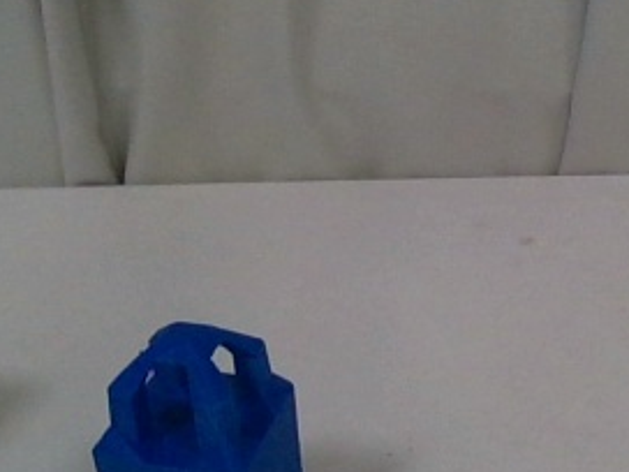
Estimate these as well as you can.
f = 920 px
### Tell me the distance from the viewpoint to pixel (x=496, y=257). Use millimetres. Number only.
513

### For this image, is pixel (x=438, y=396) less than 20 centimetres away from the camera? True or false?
false

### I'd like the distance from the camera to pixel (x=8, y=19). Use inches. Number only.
21.9

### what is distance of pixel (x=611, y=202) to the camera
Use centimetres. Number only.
57.1

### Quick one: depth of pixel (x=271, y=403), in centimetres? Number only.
28.0

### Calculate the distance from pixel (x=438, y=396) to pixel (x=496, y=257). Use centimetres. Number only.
13.8

